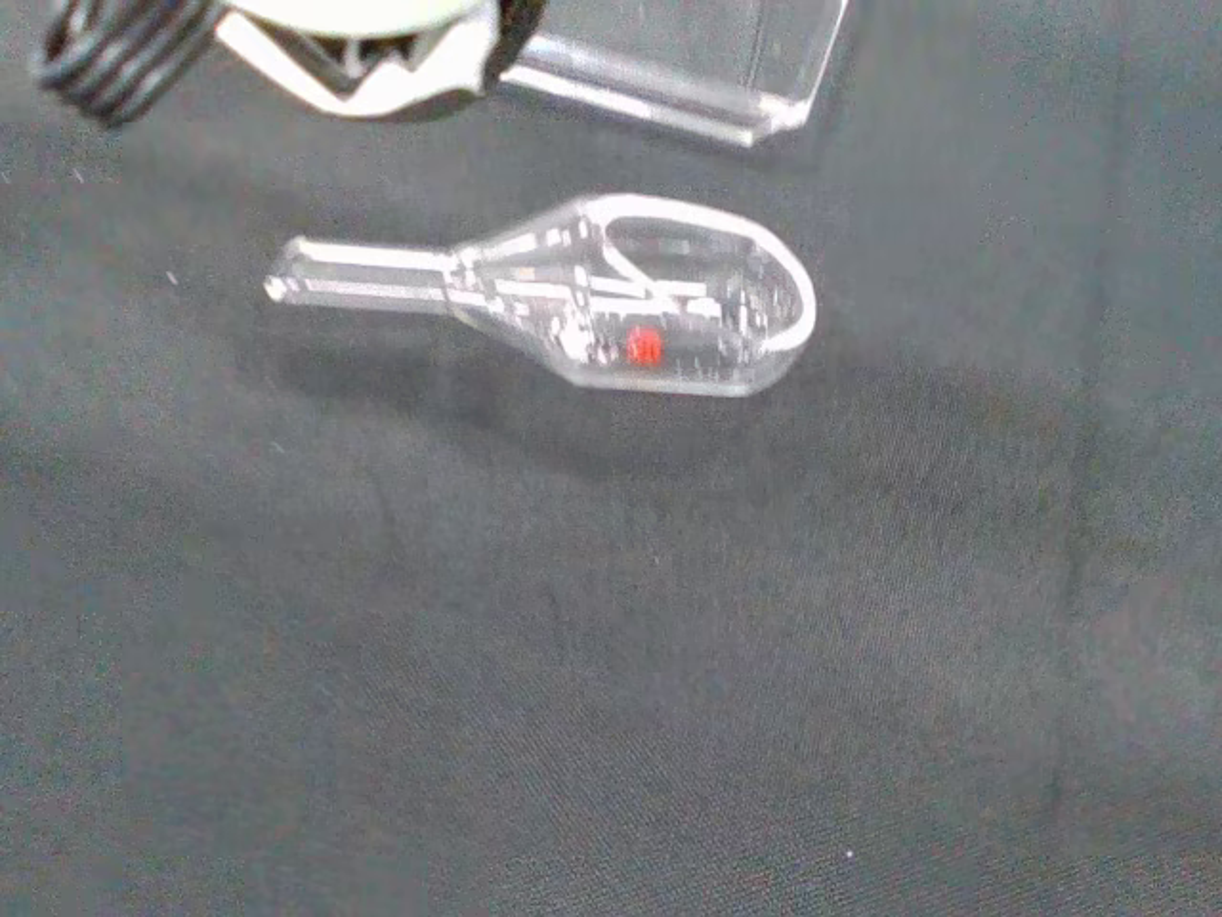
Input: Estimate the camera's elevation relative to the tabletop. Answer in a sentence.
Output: It's 7.2 inches up.
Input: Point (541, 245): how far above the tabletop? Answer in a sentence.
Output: It's 0.9 inches up.
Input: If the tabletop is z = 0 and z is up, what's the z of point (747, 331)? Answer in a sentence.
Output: Its height is 0.7 inches.
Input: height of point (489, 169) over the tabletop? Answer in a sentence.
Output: Its height is 0.0 inches.
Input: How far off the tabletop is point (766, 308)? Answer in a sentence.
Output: It's 0.7 inches up.
